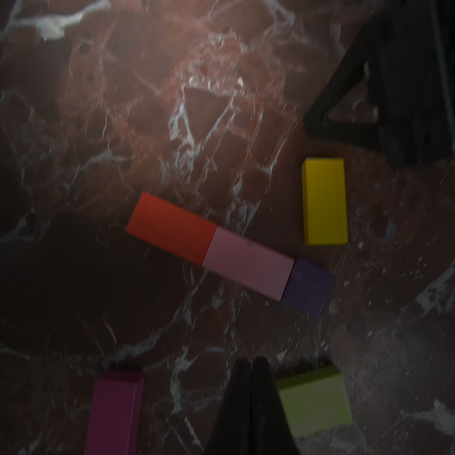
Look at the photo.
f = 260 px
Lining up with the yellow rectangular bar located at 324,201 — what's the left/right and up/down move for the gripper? Needs 2.1 in to the right and 0.7 in up to point at the yellow rectangular bar located at 324,201.
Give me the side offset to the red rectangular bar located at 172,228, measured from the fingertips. Something like 2.2 in to the left.
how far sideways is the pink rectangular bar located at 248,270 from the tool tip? From here, 0.1 in to the left.
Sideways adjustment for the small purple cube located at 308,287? About 1.6 in to the right.
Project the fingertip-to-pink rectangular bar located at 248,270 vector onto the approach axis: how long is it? Roughly 3.4 in.
